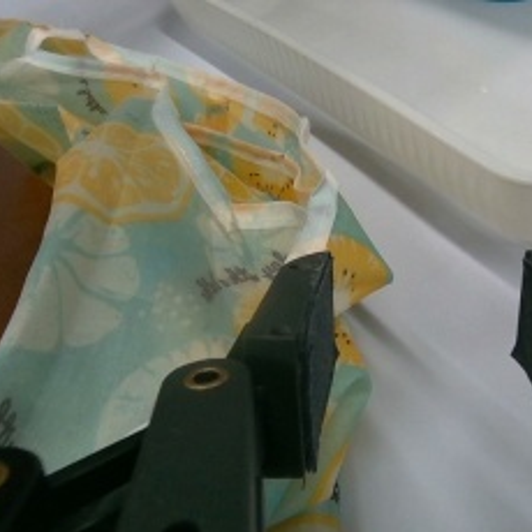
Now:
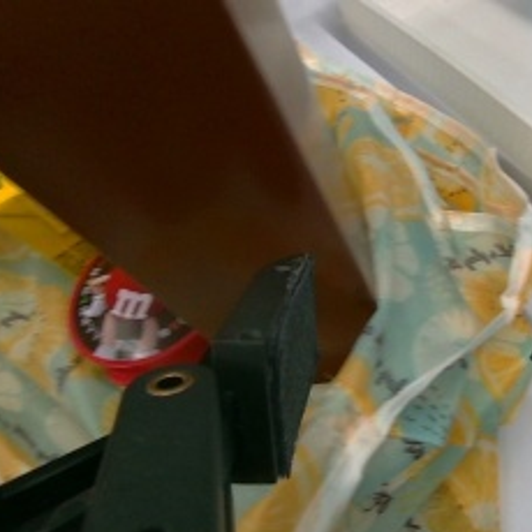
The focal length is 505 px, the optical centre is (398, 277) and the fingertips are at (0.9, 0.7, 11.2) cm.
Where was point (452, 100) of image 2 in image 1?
[290, 80]
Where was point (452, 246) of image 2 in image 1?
[245, 252]
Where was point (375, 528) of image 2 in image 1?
out of view
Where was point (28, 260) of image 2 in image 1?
out of view
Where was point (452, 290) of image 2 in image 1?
[200, 314]
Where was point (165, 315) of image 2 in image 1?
out of view
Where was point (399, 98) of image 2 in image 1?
[210, 83]
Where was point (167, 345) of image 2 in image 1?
out of view
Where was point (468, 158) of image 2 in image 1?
[289, 141]
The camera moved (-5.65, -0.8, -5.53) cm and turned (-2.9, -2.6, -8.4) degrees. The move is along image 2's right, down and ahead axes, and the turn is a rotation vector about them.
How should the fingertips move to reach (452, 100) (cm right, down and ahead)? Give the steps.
Match in image 1: (290, 80)
Lens distortion: small
With the camera's turn undone = (290, 80) rotated by (2.9, 2.6, 8.4) degrees = (344, 39)
Disparity in x = 344 - 452 = -108 px
Pixels from centre = 344 - 398 = -54 px
Depth = (focal length × move right - pixels from centre × move ahead) / disparity = (505 × (-5.65) - (-54) × (-5.53)) / (-108) = (-2853.25 - 298.62) / (-108) = -3151.87 / (-108) = 29.2 cm
Right of the camera = (x - centre x) × depth / focal length = (452 - 398) × 29.2 / 505 = 3.1 cm
Down from the camera = (y - centre y) × depth / focal length = (100 - 277) × 29.2 / 505 = -10.2 cm
From the fingertips = (right, down, depth) - fingertips = (3.1, -10.2, 29.2) - (0.9, 0.7, 11.2) = (2.2, -10.9, 18.0) cm
Is that point where the fingertips would close? no
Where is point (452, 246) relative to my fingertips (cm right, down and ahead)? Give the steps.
Match in image 1: (245, 252)
Lens distortion: small
With the camera's turn undone = (245, 252) rotated by (2.9, 2.6, 8.4) degrees = (276, 207)
Disparity in x = 276 - 452 = -176 px
Pixels from centre = 276 - 398 = -122 px
Depth = (focal length × move right - pixels from centre × move ahead) / disparity = (505 × (-5.65) - (-122) × (-5.53)) / (-176) = (-2853.25 - 674.66) / (-176) = -3527.91 / (-176) = 20.0 cm
Right of the camera = (x - centre x) × depth / focal length = (452 - 398) × 20.0 / 505 = 2.1 cm
Down from the camera = (y - centre y) × depth / focal length = (246 - 277) × 20.0 / 505 = -1.2 cm
From the fingertips = (right, down, depth) - fingertips = (2.1, -1.2, 20.0) - (0.9, 0.7, 11.2) = (1.2, -1.9, 8.8) cm
Is that point where the fingertips would close? no
